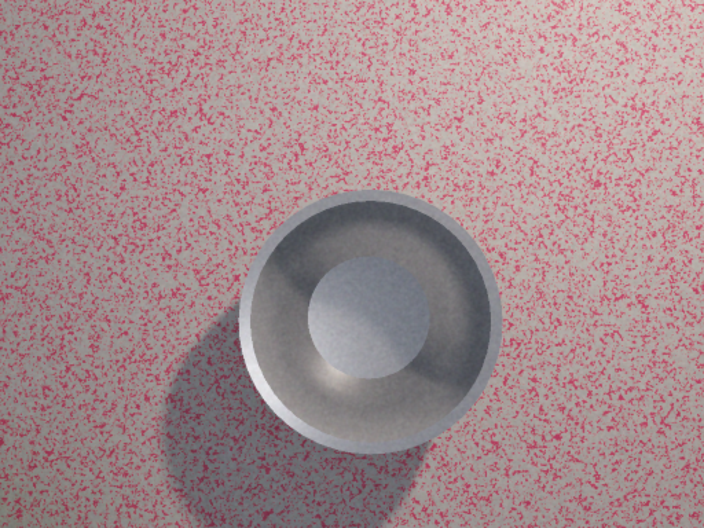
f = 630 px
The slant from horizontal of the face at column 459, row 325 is 53 deg.
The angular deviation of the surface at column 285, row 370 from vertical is 28 deg.
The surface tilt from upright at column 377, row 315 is 90 deg.
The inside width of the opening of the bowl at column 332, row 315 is 4 in.
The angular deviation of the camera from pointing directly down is 3 deg.
